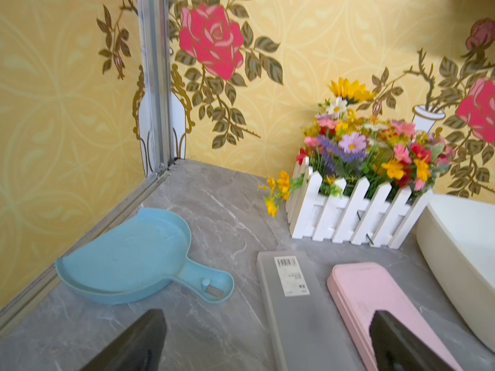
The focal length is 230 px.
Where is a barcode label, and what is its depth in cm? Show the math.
Location: (292, 275)
Opposite edges: (285, 256), (297, 296)
Apparent size = √((297 − 285)² + (296 − 256)²) = 42 px
True size ≈ 5.1 cm
Distance from the camera = focal length × true size ÷ apparent size = 230 × 5.1 ÷ 42 = 27.9 cm
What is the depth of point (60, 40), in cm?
26.8
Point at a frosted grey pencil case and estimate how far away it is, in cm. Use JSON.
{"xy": [305, 331], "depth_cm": 24.1}
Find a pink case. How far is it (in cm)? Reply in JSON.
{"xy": [357, 292], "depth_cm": 28.3}
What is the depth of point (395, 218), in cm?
36.8
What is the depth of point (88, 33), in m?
0.303
